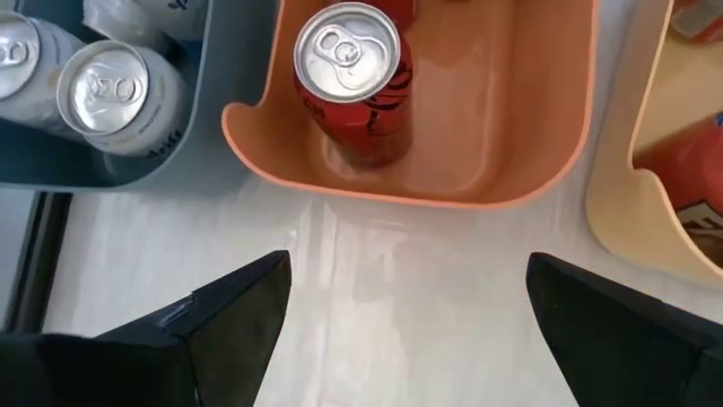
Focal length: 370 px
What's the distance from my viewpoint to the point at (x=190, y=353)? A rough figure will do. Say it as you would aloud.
six centimetres
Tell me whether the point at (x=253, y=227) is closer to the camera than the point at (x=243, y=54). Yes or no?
no
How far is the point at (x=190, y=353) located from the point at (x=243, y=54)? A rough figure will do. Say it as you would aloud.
twenty-four centimetres
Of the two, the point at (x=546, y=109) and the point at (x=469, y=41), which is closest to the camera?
the point at (x=546, y=109)
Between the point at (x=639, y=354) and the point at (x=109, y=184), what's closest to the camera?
the point at (x=639, y=354)
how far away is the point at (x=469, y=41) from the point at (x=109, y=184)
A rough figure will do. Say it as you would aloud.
thirty-three centimetres
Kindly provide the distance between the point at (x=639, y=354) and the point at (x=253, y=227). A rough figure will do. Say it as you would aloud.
twenty-nine centimetres
